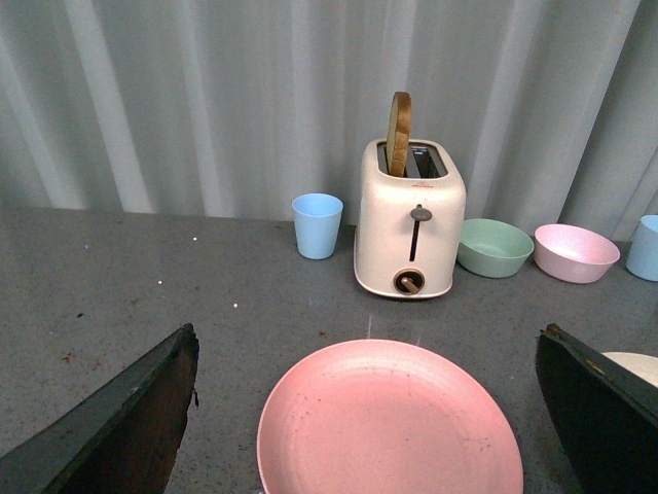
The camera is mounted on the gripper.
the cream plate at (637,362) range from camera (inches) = 17.5
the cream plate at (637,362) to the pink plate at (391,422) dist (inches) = 11.2
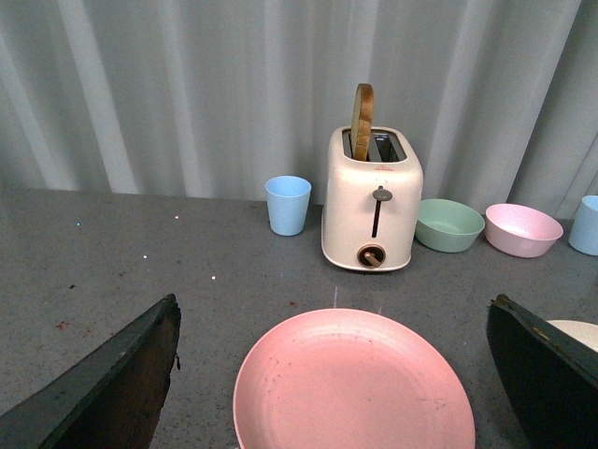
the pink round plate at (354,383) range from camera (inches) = 15.6
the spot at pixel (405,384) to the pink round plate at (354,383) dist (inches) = 2.1
